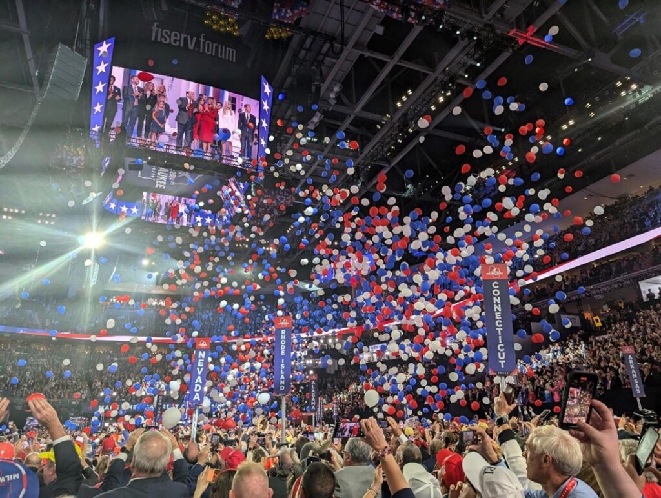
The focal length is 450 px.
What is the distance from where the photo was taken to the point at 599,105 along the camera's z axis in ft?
30.4

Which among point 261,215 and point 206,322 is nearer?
point 261,215

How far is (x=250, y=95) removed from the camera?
927 cm

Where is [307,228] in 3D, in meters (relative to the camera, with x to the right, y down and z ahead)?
(-0.79, -0.70, 15.32)

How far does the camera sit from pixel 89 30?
24.5 feet

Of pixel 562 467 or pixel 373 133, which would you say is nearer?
pixel 562 467

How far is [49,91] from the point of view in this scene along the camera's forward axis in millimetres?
5977

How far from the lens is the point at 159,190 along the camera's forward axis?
39.5ft

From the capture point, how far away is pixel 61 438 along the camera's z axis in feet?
7.38

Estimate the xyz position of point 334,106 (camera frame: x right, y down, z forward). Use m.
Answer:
(0.09, -3.18, 10.00)

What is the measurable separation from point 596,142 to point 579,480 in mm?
11176

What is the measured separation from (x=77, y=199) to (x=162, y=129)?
2.85 m

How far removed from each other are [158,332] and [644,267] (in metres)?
20.3

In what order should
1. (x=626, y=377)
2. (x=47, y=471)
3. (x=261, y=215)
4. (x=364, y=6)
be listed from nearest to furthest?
(x=47, y=471) < (x=364, y=6) < (x=626, y=377) < (x=261, y=215)

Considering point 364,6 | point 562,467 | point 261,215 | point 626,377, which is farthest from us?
point 261,215

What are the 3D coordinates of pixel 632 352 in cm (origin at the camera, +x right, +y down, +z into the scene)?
(616, 211, 910)

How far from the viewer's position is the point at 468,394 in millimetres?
14133

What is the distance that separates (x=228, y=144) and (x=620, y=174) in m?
11.0

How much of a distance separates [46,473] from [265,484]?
7.89 ft

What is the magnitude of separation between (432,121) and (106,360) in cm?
1860

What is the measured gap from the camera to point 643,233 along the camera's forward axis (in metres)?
12.2

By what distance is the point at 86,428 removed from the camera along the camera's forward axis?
45.7 feet

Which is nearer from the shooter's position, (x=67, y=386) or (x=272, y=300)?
(x=67, y=386)
